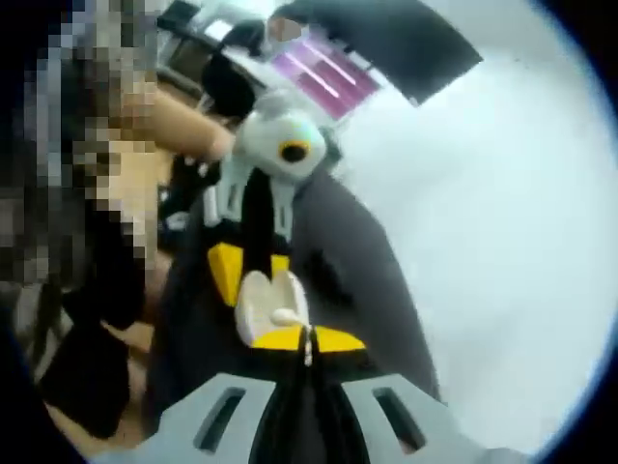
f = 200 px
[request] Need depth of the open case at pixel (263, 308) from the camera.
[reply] It's 0.152 meters away.
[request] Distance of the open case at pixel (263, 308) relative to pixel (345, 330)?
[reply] Roughly 0.154 meters in a straight line.
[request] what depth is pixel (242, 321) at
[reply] Depth: 0.142 meters.
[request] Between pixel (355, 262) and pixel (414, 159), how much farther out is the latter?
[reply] Roughly 0.465 meters farther from the camera.
